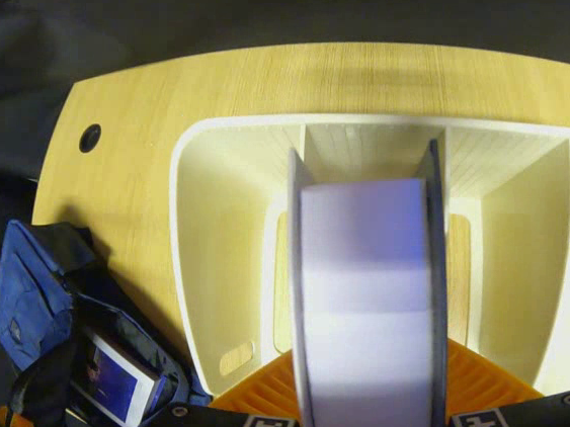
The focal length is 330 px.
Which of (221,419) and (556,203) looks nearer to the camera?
(221,419)

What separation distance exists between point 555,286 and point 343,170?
0.596 ft

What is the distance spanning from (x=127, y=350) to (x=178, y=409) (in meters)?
0.346

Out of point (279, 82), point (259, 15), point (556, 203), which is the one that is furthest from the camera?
point (279, 82)

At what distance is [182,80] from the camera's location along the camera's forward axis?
43.7cm

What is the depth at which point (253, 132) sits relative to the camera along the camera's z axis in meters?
0.194

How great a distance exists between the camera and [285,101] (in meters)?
0.379

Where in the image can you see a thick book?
(370, 270)

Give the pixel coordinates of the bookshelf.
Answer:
[223, 241]

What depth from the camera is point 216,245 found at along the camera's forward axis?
0.261m

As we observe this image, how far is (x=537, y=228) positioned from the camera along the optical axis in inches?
7.05

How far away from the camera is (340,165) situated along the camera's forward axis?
235 mm

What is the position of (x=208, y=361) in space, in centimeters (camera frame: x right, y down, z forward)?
(-6.7, 13.0, 22.8)

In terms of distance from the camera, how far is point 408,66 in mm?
342

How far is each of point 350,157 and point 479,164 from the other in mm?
96

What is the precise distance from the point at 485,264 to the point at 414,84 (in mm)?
251

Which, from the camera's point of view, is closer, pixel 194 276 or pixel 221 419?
pixel 221 419

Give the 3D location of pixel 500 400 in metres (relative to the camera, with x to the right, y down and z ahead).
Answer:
(0.061, 0.068, 0.068)

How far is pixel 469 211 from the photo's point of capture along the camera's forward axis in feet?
0.978
